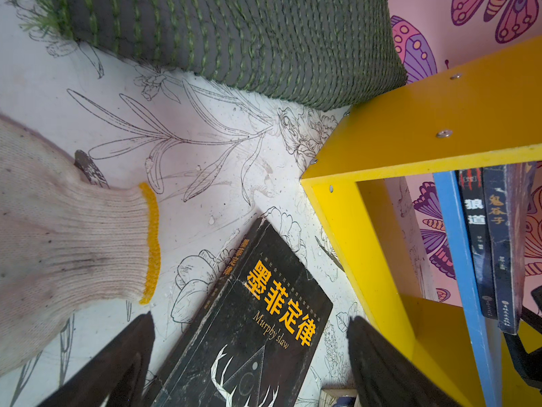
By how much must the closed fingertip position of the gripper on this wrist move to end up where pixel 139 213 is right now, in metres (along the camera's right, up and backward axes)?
(-0.079, 0.043, -0.051)

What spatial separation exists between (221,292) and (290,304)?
8.8 cm

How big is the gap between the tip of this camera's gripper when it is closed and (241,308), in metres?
0.114

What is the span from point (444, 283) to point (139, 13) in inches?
37.66

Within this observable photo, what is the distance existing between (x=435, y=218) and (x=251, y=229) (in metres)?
0.632

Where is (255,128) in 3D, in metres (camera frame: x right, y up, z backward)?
(-0.018, 0.075, -0.242)

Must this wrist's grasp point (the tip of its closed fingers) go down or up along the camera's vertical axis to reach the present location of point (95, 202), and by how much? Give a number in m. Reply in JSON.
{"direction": "up", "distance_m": 0.049}

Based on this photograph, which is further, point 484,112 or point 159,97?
point 484,112

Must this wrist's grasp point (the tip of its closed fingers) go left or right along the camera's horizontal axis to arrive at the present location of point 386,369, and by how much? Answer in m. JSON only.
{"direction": "right", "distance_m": 0.045}

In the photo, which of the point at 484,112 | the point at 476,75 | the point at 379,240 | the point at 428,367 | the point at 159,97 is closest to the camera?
the point at 159,97

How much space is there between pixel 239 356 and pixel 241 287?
5.4 cm

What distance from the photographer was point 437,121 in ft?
0.781

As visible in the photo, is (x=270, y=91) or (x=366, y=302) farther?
(x=366, y=302)

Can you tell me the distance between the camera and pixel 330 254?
340 millimetres

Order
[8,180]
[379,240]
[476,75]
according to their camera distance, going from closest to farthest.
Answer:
1. [8,180]
2. [476,75]
3. [379,240]

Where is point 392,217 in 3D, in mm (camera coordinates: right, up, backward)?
(244, -26, -493)

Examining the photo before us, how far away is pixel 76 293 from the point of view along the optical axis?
0.404 ft

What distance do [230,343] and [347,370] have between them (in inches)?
10.06

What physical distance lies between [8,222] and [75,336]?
0.073m

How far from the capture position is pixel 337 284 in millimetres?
349

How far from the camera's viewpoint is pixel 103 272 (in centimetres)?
13.2

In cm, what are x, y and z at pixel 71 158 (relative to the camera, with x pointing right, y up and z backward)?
(-12.4, 2.6, -12.9)

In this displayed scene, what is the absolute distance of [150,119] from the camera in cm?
16.4

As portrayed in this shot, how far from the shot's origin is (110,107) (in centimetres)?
14.5

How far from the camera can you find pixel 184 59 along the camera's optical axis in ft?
0.505

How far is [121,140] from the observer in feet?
0.490

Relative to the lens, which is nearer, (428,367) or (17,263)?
(17,263)
